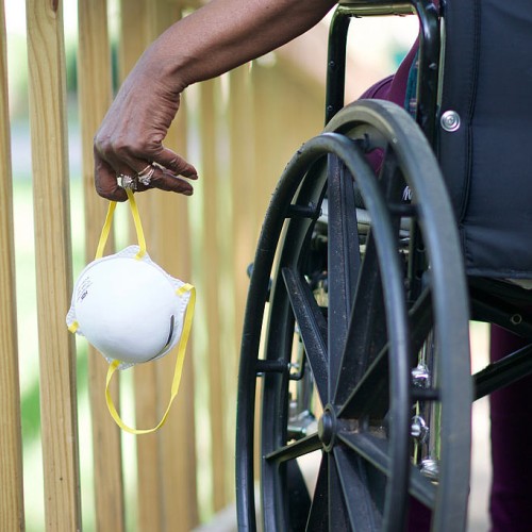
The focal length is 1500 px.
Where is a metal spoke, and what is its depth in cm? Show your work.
Pixel: (341, 260)
Opposite edges: (332, 389), (353, 145)
Span in the image = sqrt((353 - 332)^2 + (389 - 145)^2) = 245 px
Real span: about 25.1 cm
Distance = focal length * real span / span in the image = 1500 * 25.1 / 245 = 153.7 cm
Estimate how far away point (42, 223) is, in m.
1.767
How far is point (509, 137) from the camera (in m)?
1.444
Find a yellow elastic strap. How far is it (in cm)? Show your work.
Pixel: (176, 371)
Opposite edges: (122, 429), (195, 288)
Span in the image = sqrt((195 - 122)^2 + (429 - 288)^2) = 159 px
Real span: about 17.8 cm
Distance = focal length * real span / span in the image = 1500 * 17.8 / 159 = 167.9 cm
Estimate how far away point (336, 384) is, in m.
1.469
